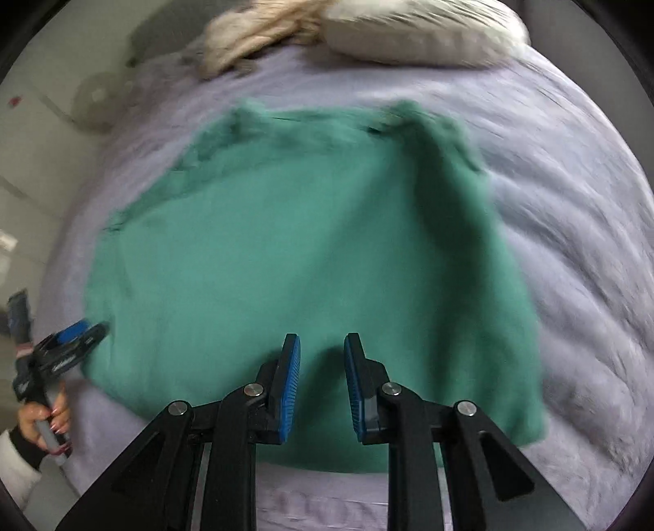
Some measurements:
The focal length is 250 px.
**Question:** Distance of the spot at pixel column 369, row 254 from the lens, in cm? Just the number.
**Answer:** 15.3

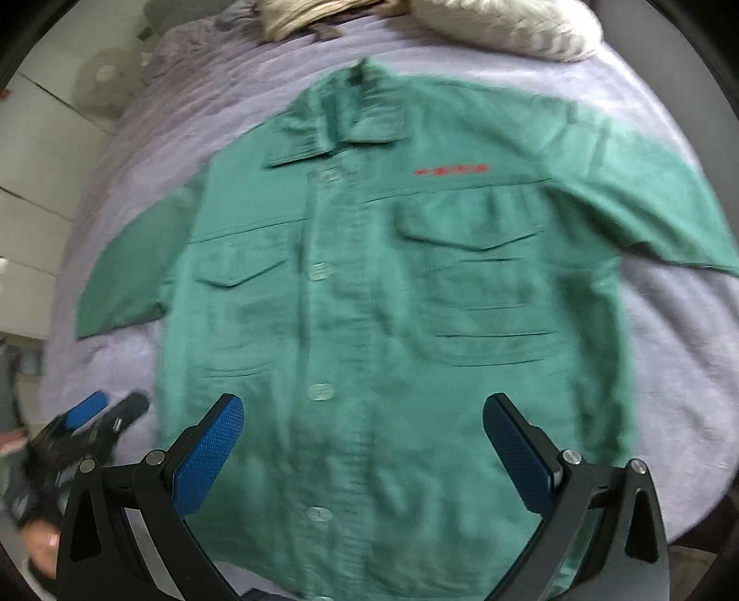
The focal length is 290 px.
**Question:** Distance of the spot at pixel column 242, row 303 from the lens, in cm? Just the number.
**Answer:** 28.9

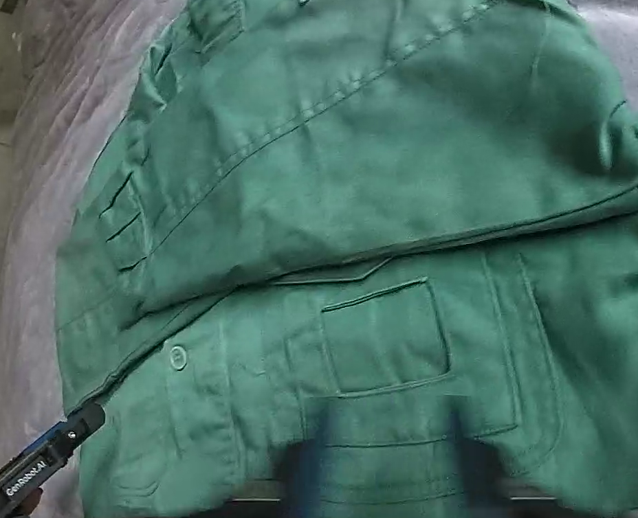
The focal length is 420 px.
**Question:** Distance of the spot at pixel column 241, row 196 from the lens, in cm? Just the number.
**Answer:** 23.3

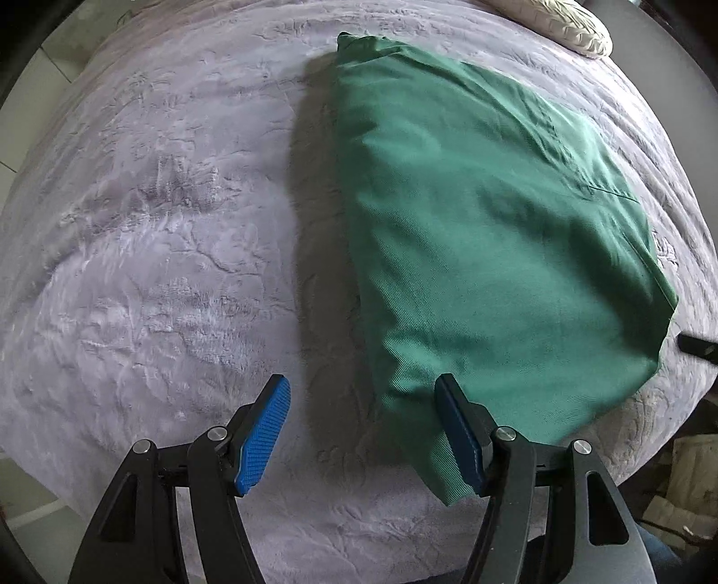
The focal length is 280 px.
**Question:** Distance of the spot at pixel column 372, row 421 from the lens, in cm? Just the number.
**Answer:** 15.9

